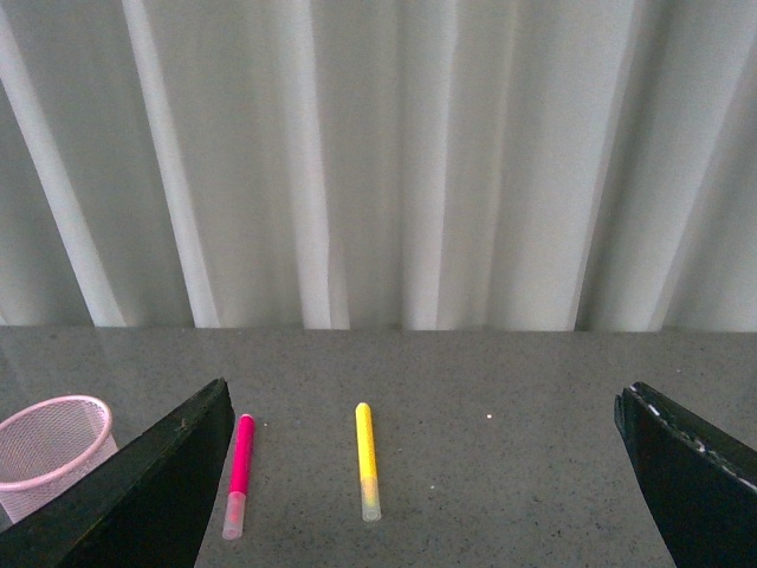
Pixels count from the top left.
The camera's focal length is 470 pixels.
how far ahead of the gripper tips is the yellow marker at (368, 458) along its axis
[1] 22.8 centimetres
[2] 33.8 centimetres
1
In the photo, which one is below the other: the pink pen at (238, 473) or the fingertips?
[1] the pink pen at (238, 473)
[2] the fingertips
1
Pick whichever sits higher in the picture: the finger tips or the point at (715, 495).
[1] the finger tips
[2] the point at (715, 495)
1
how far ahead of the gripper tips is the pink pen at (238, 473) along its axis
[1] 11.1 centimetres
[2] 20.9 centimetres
2
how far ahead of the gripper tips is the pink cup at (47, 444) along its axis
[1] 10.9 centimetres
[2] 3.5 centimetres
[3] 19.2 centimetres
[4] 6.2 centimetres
3
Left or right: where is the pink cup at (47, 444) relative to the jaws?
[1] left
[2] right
1
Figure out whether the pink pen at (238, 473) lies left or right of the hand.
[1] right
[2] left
2
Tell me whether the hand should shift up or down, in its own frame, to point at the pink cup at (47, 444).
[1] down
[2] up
1
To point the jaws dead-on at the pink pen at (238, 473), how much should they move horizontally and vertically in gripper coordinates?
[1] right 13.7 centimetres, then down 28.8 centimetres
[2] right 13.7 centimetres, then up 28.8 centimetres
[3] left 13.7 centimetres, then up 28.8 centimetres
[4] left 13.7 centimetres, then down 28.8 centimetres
4
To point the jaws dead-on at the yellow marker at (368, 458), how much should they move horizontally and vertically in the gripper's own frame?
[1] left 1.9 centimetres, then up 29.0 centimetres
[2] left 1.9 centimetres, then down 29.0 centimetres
2
